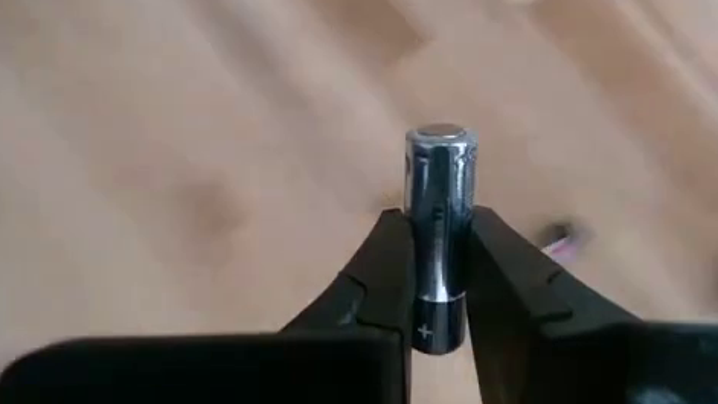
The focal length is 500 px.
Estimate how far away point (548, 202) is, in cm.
24.8
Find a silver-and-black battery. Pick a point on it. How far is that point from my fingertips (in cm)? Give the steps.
Where the fingertips would meet: pixel (438, 232), depth ≈ 10.9 cm
Silver-and-black battery: pixel (439, 144), depth ≈ 9.2 cm
Forward = object depth - fingertip depth = 9.2 - 10.9 = -1.7 cm
Right of the fingertips ≈ -0.1 cm
Down from the fingertips ≈ -1.9 cm
Total distance = sqrt(forward^2 + right^2 + down^2) = sqrt((-1.7)^2 + (-0.1)^2 + (-1.9)^2) = 2.6 cm
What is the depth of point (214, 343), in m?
0.035
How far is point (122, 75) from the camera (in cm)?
27.7
